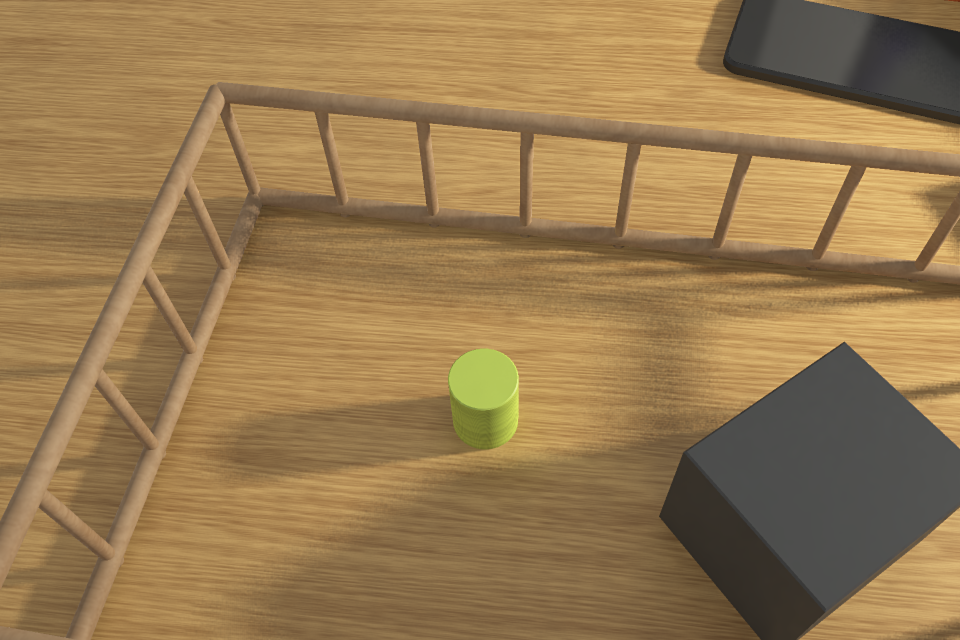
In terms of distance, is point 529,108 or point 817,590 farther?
point 529,108

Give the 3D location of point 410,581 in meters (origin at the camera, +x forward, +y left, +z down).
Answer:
(0.363, 0.028, 0.107)

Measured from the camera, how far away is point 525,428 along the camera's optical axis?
399 millimetres

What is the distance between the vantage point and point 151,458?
0.386 metres

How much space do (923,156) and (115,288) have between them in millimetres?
332

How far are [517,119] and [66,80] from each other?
30.8 centimetres

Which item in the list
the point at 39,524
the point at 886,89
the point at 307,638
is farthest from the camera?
the point at 886,89

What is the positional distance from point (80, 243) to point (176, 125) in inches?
3.62

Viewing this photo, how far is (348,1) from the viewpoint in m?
0.567

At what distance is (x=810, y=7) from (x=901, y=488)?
0.341 m

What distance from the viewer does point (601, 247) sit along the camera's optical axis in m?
0.453

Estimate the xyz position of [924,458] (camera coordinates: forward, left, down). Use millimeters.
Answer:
(314, -157, 49)

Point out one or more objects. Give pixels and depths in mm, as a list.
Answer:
- box (812, 493): 309 mm

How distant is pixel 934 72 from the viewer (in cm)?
50.3

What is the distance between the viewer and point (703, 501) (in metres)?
0.326

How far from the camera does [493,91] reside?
518 millimetres

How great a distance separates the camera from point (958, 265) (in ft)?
1.443
